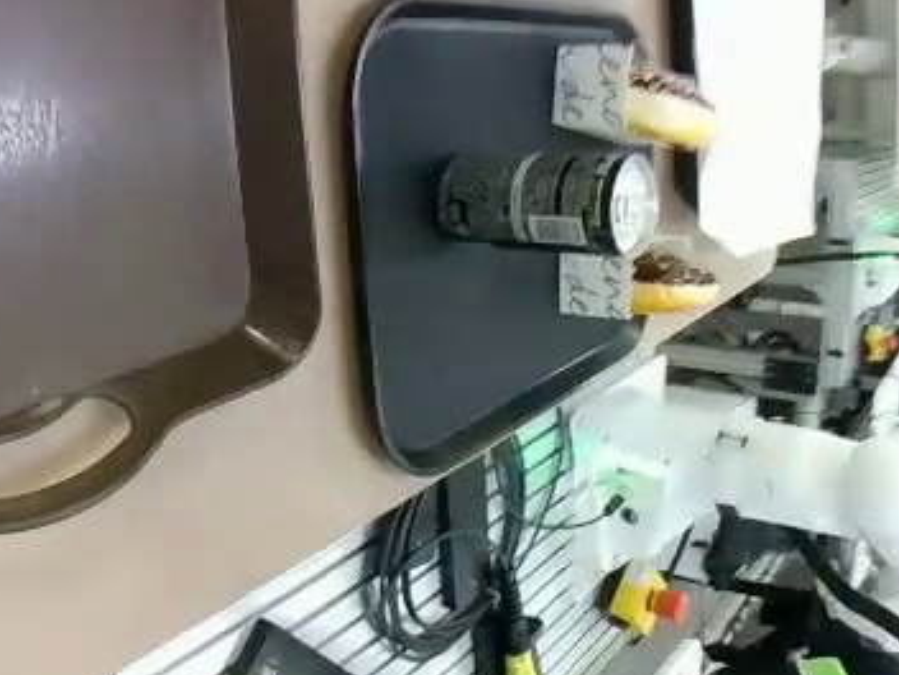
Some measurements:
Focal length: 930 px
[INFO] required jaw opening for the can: 51 millimetres
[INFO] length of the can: 119 millimetres
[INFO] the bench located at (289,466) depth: 443 millimetres
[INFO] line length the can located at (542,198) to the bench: 183 millimetres
